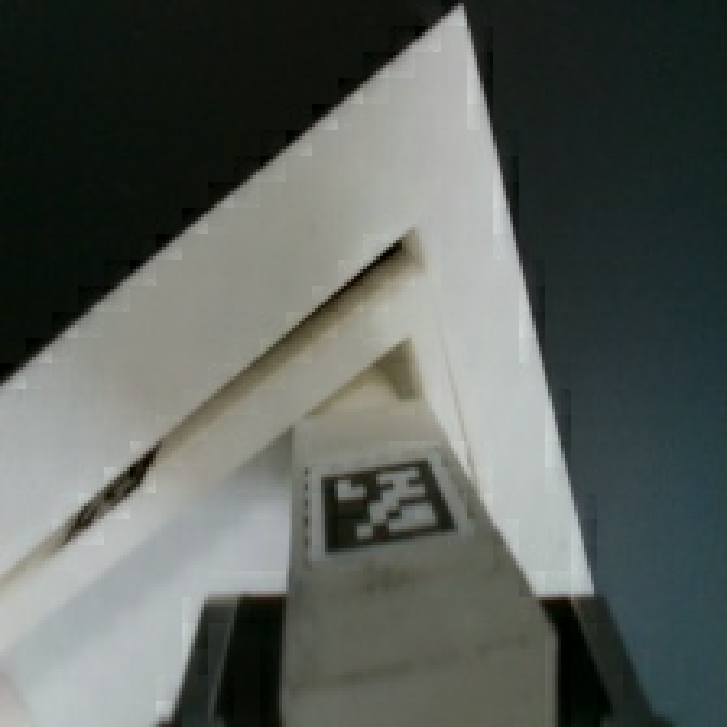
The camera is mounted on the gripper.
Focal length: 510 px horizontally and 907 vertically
The z-distance from the camera to the tray at 293,309 is 11 centimetres.
By my estimate, the spot at 157,176 is 13 centimetres from the camera.
From the lens, the spot at 306,686 is about 6 centimetres away.
